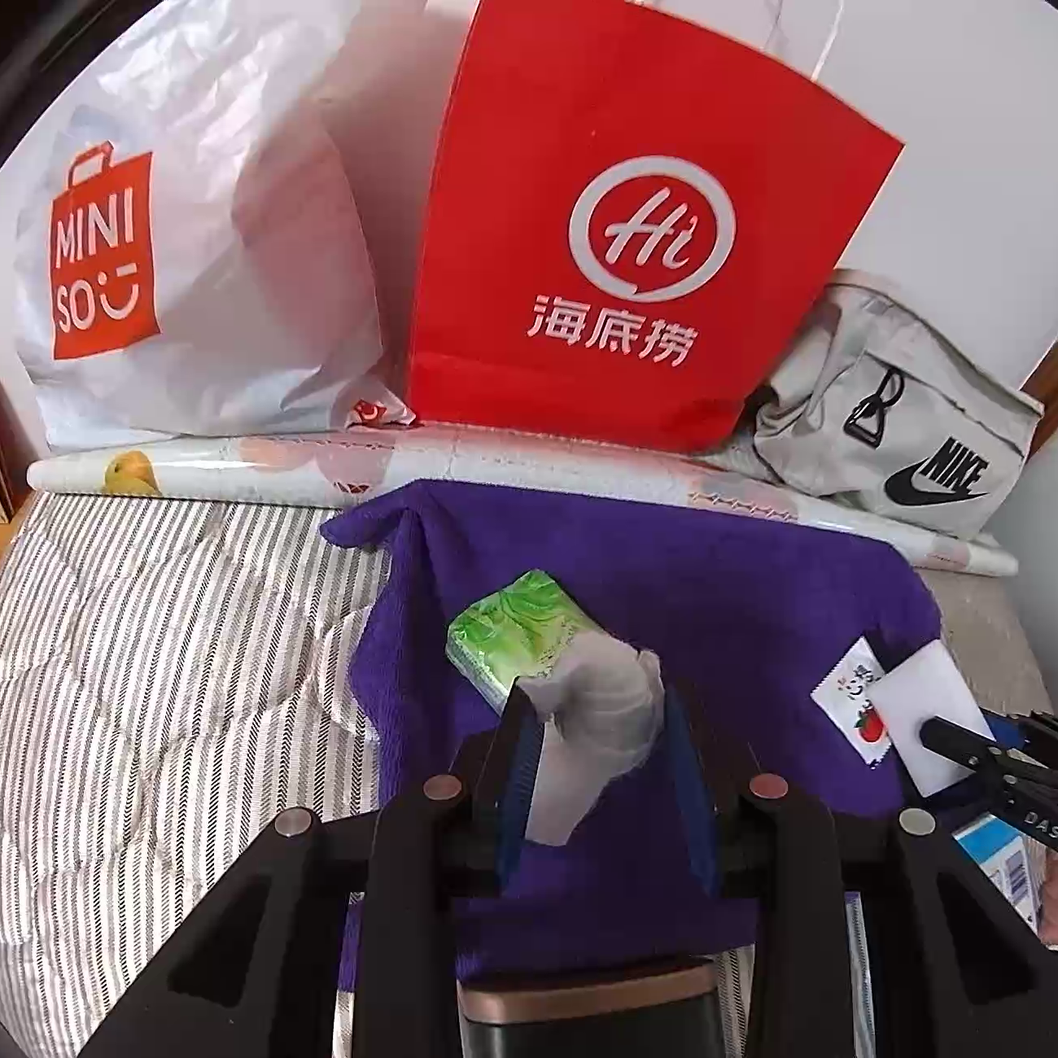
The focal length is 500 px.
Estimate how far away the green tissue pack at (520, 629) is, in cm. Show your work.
Actual span: about 5.7 cm
Opposite edges: (467, 677), (563, 591)
Span in the image = sqrt((563 - 467)^2 + (677 - 591)^2) = 129 px
Distance from the camera = focal length * actual span / span in the image = 500 * 5.7 / 129 = 22.1 cm
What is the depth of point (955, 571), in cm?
40.9
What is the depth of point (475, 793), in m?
0.076
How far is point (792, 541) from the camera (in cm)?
29.7
